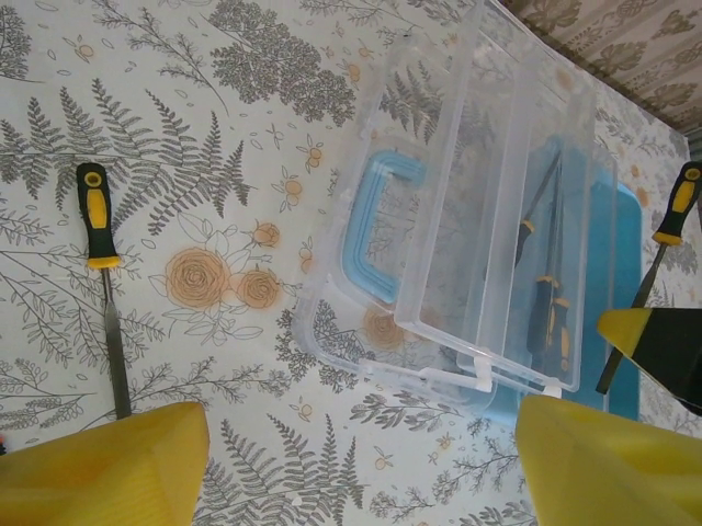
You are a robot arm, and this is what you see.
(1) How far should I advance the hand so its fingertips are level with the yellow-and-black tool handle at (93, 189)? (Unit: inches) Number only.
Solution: 6.5
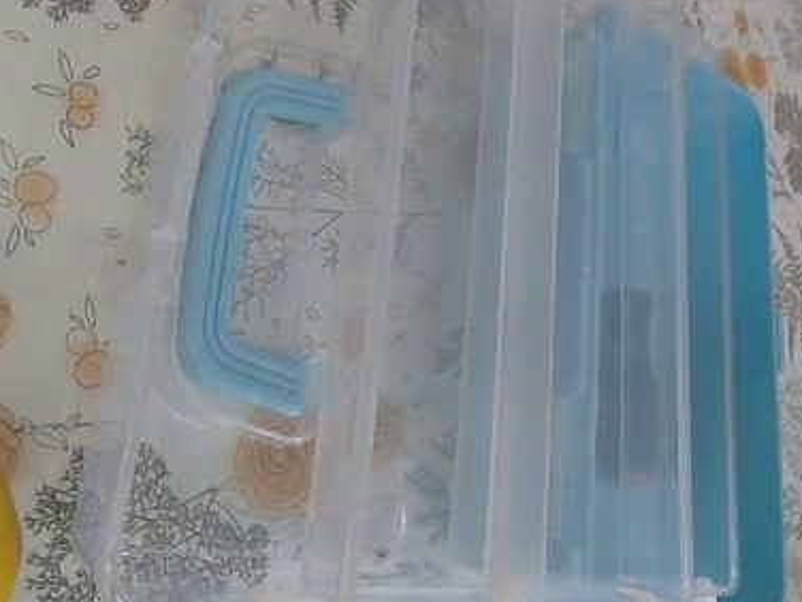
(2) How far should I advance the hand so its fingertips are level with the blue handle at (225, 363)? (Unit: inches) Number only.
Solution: 6.8
